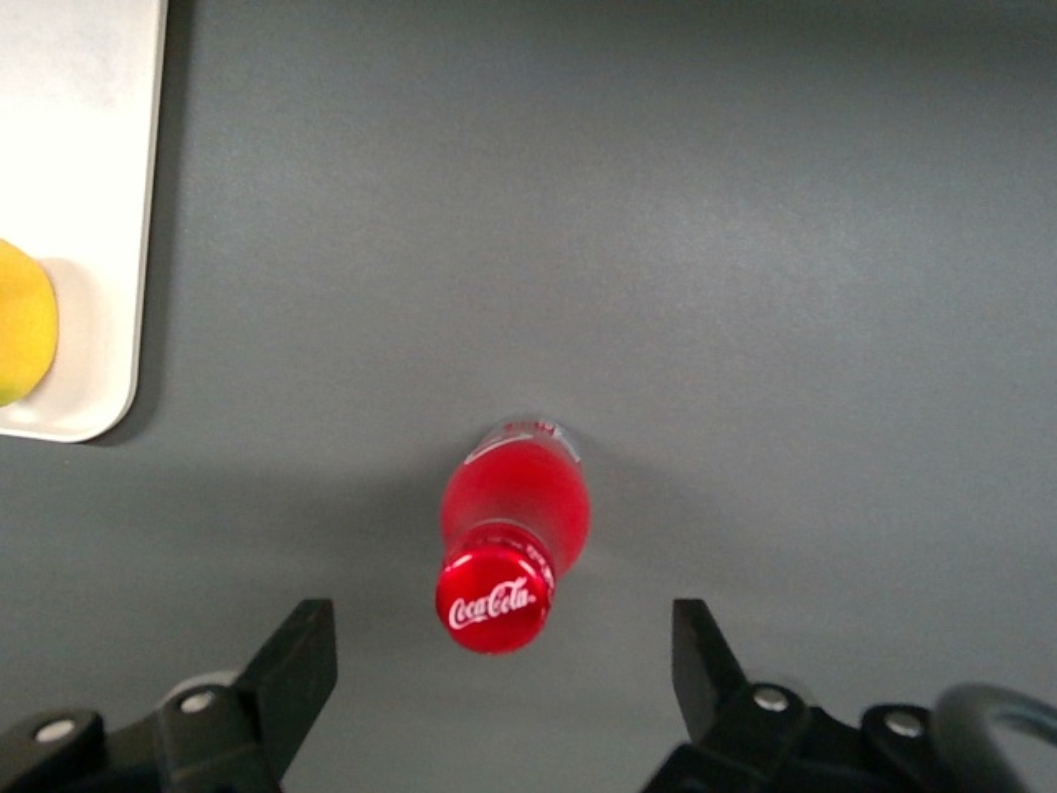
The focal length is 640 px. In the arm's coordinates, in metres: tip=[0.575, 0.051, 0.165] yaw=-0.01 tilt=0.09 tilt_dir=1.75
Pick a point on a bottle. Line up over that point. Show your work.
Bottle: pixel (509, 539)
Spot straight below the gripper: (496, 615)
Gap right in the image: about 0.004 m
Gap up in the image: about 0.020 m
Image right, in the arm's axes = (cos(yaw), sin(yaw)) = (cos(-0.01), sin(-0.01)) = (1.000, -0.010)
Image up, in the arm's axes = (-sin(yaw), cos(yaw)) = (0.010, 1.000)
Move = gap right * image right + gap up * image up = 0.004 * (1.000, -0.010) + 0.020 * (0.010, 1.000) = (0.004, 0.020) m
Goal = tip + move = (0.575, 0.051) + (0.004, 0.020) = (0.579, 0.071) m
Distance to move = sqrt(0.004^2 + 0.020^2) = 0.02040 m
Lined up already (within 0.02 m)? 0.02040 >= 0.02, so no
